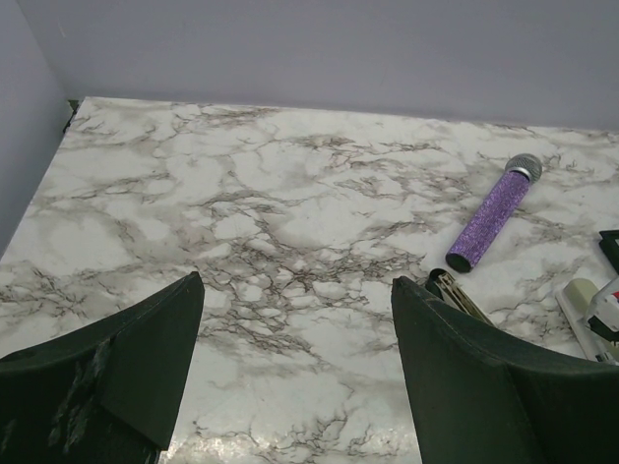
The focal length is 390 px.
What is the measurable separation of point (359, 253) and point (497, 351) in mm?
419

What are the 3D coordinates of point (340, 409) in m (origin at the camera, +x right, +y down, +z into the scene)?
(0.032, 0.178, 0.382)

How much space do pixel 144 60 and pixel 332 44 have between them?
289 mm

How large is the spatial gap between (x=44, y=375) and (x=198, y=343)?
0.367m

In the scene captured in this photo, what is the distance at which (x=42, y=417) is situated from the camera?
61 mm

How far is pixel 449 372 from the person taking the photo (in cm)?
8.6

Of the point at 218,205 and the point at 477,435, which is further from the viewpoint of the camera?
the point at 218,205

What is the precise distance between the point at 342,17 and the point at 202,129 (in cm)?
26.6

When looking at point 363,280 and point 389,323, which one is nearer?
point 389,323

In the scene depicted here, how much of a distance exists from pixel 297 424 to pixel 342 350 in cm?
8.9

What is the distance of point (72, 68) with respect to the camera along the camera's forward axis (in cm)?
60.1

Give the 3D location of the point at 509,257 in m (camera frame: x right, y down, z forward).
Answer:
(0.268, 0.034, 0.511)

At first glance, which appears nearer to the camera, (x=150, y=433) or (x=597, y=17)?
(x=150, y=433)

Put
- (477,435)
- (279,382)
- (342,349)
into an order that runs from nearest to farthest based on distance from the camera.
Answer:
(477,435) < (279,382) < (342,349)

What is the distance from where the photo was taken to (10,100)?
51.2cm

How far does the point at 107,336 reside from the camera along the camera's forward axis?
86 mm

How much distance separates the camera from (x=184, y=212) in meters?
0.507

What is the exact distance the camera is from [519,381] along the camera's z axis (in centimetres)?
5.7

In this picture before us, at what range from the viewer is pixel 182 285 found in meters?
0.130

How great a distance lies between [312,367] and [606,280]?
0.411 metres

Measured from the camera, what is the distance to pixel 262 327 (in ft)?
1.392

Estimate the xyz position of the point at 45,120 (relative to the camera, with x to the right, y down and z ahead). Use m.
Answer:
(-0.400, -0.169, 0.583)

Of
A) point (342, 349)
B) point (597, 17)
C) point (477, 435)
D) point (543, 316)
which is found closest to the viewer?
point (477, 435)
